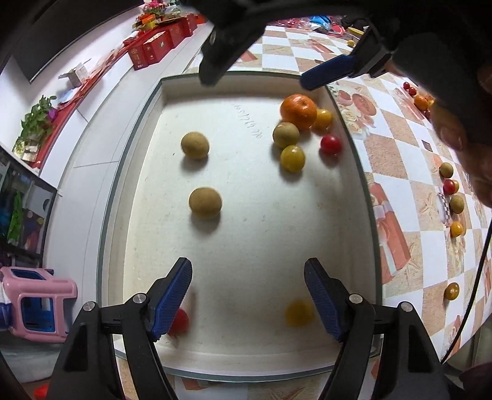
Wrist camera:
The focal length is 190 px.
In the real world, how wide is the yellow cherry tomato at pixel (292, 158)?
2.2 cm
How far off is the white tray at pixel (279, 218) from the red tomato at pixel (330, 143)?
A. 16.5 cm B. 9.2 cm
B.
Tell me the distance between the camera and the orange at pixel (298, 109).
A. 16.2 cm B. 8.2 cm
A.
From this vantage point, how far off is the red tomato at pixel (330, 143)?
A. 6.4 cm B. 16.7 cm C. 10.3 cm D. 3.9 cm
B.
